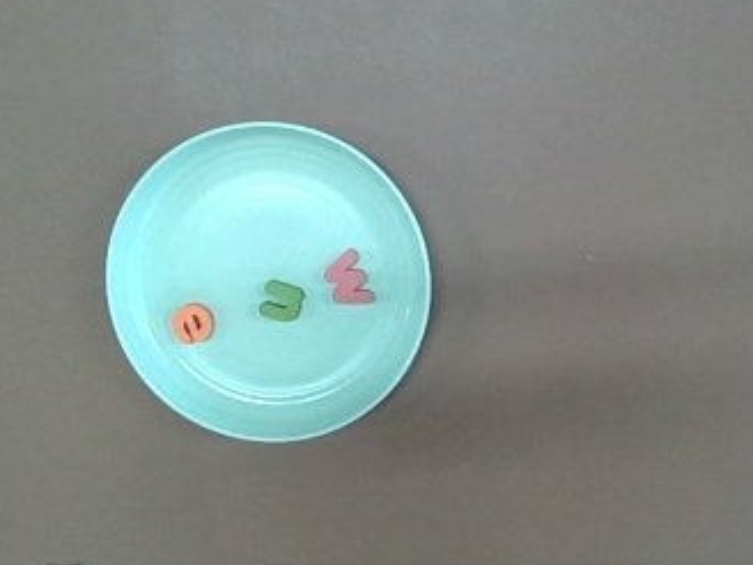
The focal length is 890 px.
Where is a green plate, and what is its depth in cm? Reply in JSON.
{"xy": [274, 184], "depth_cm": 55.0}
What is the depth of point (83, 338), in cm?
57.5
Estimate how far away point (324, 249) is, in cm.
55.6
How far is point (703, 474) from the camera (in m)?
0.58
